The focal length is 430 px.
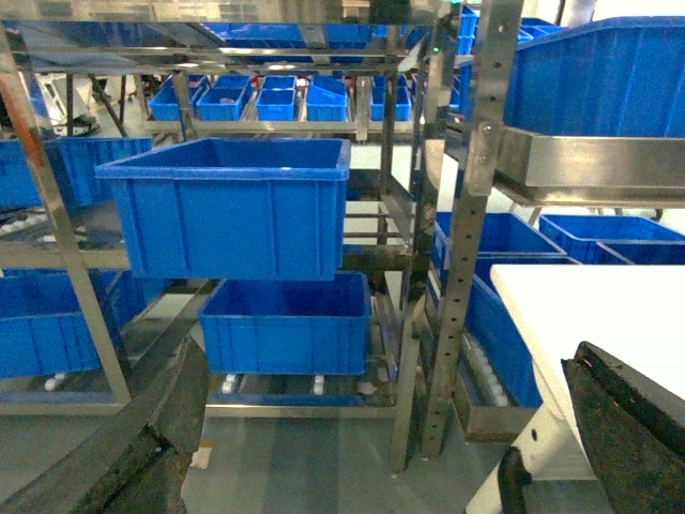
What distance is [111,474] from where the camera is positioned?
70mm

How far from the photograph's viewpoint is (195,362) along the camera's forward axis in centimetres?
9.4

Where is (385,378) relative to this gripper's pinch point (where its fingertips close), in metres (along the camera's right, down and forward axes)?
(0.108, 0.348, 1.334)

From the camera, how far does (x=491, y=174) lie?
75.7 cm

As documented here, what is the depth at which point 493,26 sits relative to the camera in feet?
2.098

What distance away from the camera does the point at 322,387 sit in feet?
3.487

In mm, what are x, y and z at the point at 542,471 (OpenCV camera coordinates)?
(298, 319, 667)

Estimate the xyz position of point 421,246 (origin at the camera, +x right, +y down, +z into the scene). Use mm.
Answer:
(129, -37, 796)

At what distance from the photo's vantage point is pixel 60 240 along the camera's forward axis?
78.4 centimetres

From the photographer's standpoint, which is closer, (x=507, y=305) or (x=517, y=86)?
(x=507, y=305)

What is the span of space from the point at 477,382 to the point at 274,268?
57.5 cm

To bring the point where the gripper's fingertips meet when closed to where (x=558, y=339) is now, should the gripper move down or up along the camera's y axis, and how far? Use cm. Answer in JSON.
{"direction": "down", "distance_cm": 6.2}

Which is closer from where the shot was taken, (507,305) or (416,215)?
(507,305)

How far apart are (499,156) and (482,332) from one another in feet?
1.589

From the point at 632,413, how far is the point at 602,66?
654mm

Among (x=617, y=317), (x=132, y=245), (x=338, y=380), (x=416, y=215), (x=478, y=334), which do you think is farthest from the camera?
(x=338, y=380)

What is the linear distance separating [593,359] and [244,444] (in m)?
1.292

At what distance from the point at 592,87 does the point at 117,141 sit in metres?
1.147

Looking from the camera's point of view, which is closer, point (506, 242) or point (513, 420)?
point (513, 420)

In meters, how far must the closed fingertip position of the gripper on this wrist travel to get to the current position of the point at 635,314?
0.571

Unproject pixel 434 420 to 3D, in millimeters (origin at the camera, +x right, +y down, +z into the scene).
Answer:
(211, 389, 1092)

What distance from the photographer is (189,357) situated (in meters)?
0.093

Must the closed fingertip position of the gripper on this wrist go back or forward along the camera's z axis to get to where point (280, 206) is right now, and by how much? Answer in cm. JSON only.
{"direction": "forward", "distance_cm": 51.6}

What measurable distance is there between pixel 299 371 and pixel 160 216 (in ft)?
1.989

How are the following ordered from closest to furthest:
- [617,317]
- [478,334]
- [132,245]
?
[617,317] < [132,245] < [478,334]

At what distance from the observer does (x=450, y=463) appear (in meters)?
1.190

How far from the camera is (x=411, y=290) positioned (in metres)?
0.845
